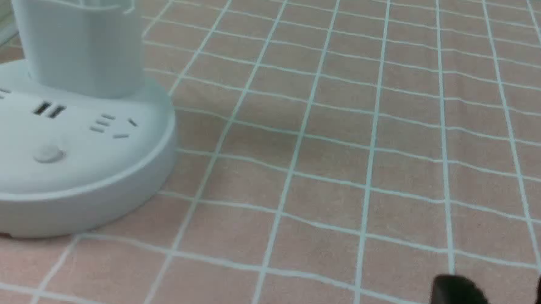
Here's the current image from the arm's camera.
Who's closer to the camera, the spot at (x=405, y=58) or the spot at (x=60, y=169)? the spot at (x=60, y=169)
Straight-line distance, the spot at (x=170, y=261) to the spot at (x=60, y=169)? about 71 millimetres
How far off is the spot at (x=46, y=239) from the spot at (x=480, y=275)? about 225 millimetres
